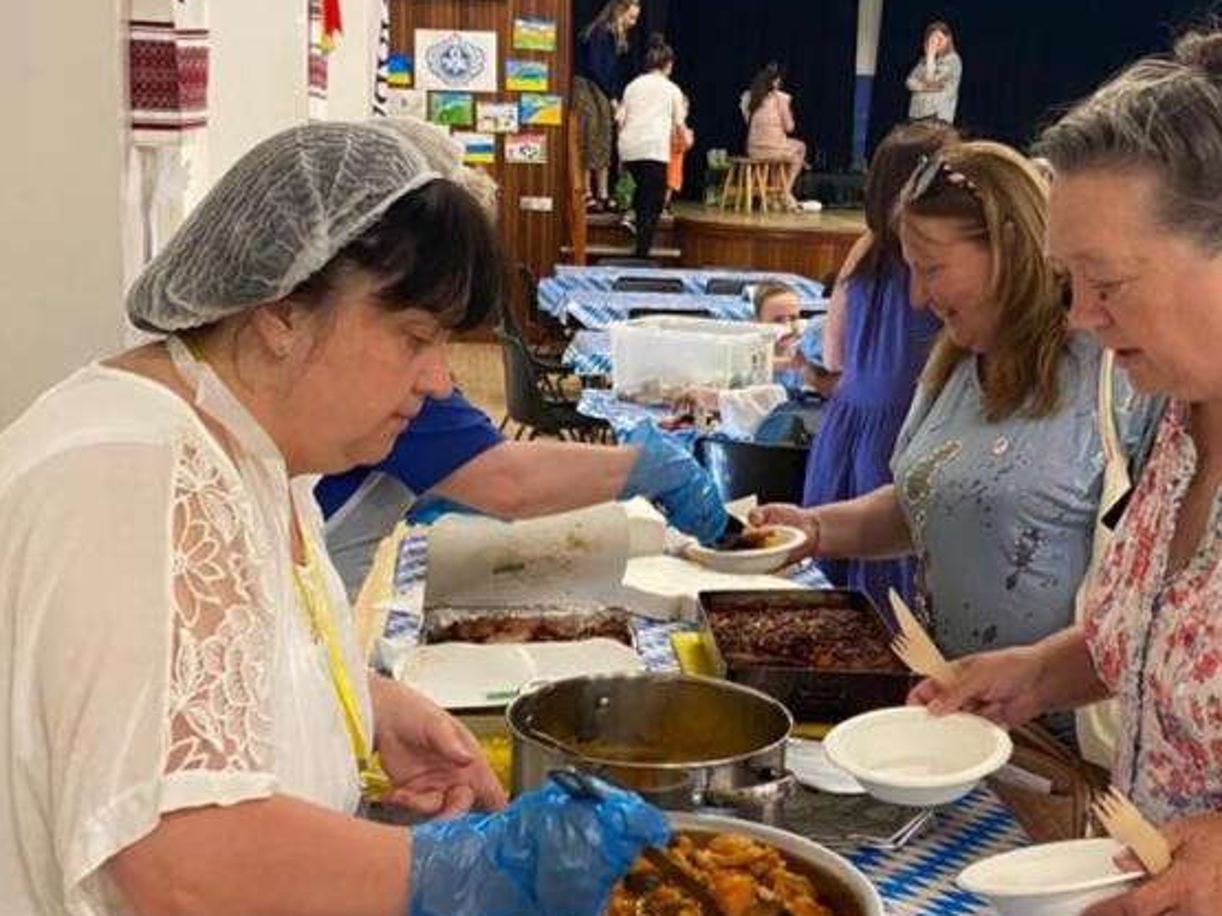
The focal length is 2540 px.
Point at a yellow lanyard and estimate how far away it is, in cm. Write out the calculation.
Location: (340, 679)
Edge pixels: (307, 551), (377, 800)
Span in the image = sqrt((377 - 307)^2 + (800 - 551)^2) = 259 px
Real span: about 21.8 cm
Depth = focal length * real span / span in the image = 2540 * 21.8 / 259 = 213.8 cm
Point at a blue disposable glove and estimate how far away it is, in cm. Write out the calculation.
Location: (525, 866)
Edge pixels: (410, 912), (659, 811)
Span in the image = sqrt((659 - 410)^2 + (912 - 811)^2) = 269 px
Real span: about 19.7 cm
Depth = focal length * real span / span in the image = 2540 * 19.7 / 269 = 186.0 cm
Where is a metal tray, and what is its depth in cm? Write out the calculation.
Location: (809, 683)
Edge pixels: (703, 615), (906, 699)
Span in the image = sqrt((906 - 703)^2 + (699 - 615)^2) = 220 px
Real span: about 24.1 cm
Depth = focal length * real span / span in the image = 2540 * 24.1 / 220 = 278.2 cm
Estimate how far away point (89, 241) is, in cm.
344.7
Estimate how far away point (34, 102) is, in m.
3.38
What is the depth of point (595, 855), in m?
1.84
